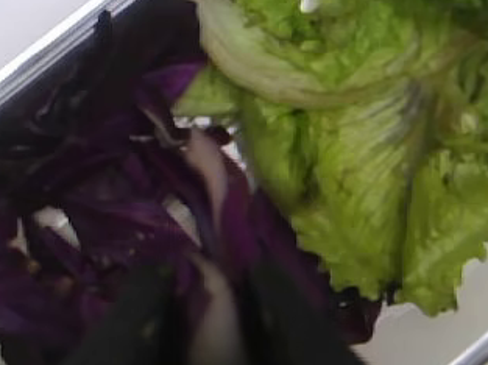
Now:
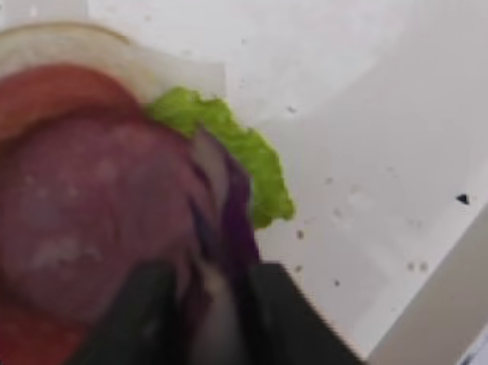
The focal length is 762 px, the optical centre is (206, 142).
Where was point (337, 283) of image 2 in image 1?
out of view
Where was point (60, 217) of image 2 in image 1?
out of view
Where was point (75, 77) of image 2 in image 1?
out of view
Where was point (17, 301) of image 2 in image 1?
out of view
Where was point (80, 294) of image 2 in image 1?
out of view
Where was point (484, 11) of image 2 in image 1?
out of view
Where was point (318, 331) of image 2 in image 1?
on the gripper
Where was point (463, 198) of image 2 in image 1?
out of view
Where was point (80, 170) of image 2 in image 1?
out of view
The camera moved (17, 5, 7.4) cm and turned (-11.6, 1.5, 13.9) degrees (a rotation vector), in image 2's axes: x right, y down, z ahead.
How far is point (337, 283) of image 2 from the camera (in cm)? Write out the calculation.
Same point in image 1: out of view, so can't triangulate
Estimated depth ≈ 23.6 cm
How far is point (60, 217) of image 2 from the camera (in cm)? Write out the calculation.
Same point in image 1: out of view, so can't triangulate
Estimated depth ≈ 17.3 cm
